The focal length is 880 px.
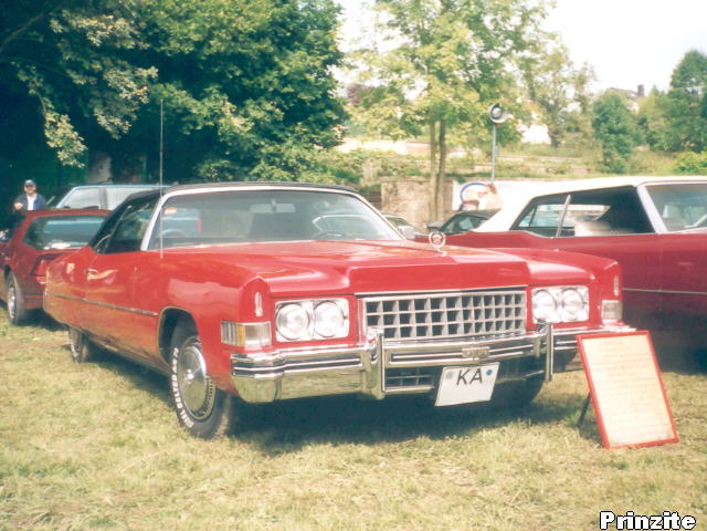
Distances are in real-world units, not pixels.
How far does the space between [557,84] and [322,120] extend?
120ft

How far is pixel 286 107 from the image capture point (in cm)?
2358

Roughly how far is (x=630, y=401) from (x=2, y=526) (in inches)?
124

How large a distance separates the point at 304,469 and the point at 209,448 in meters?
0.68

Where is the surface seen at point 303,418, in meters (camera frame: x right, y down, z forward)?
(-0.30, 0.92, 5.29)

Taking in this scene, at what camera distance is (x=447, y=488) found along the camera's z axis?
3.96 metres

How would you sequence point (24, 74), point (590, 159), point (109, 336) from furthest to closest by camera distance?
point (590, 159) > point (24, 74) > point (109, 336)

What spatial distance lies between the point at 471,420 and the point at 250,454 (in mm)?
1434

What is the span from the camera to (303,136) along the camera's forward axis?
23.8 metres

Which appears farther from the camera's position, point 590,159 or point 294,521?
point 590,159

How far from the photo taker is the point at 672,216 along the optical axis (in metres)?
6.93

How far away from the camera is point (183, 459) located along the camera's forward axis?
175 inches

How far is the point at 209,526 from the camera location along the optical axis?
3545 mm

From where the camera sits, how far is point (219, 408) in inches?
186

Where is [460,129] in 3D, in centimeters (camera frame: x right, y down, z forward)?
(272, -345, 2234)

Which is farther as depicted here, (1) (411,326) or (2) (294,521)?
(1) (411,326)

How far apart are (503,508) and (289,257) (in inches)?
68.5

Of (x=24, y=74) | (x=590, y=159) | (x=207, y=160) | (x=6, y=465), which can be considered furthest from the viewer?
(x=590, y=159)

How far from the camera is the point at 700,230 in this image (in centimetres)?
665

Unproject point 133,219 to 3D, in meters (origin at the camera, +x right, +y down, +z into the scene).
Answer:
(-1.60, -0.33, 6.37)

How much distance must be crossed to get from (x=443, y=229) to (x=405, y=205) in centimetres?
1615

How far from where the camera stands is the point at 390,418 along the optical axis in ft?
17.4

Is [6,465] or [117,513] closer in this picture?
[117,513]
